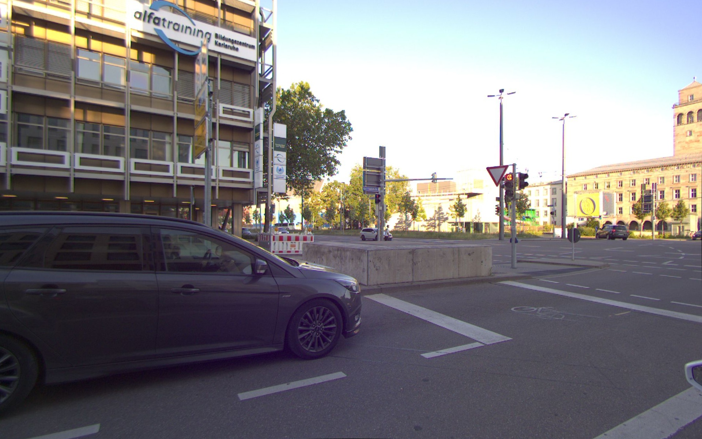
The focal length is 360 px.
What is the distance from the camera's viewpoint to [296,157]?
3478cm

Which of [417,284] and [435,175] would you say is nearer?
[417,284]

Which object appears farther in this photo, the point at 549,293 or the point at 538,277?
the point at 538,277

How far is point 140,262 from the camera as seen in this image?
3070mm

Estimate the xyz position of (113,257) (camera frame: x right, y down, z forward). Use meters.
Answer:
(-1.92, 0.27, 2.88)

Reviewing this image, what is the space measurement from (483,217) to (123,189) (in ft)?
235

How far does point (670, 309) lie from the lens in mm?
6385

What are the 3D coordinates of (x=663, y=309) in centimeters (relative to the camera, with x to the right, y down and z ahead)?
(543, 147, 632)

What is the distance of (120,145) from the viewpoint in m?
24.0

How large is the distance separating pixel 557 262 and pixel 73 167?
24.8 meters

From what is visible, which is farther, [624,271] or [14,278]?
[624,271]

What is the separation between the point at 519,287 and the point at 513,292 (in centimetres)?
84

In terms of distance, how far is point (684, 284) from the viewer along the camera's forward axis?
8803mm

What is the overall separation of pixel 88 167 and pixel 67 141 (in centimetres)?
183

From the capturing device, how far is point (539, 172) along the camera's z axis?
135 ft

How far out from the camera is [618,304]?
6651mm

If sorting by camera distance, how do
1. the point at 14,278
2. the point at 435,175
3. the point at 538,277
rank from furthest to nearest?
the point at 435,175 > the point at 538,277 > the point at 14,278

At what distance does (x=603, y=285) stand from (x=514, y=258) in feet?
22.9

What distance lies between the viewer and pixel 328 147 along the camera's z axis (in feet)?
113

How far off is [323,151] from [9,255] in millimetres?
36329

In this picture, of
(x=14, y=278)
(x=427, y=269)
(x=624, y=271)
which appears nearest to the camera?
(x=14, y=278)

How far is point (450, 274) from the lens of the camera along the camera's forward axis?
8.88m

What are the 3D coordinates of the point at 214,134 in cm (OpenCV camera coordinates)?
(-908, -549, 2356)
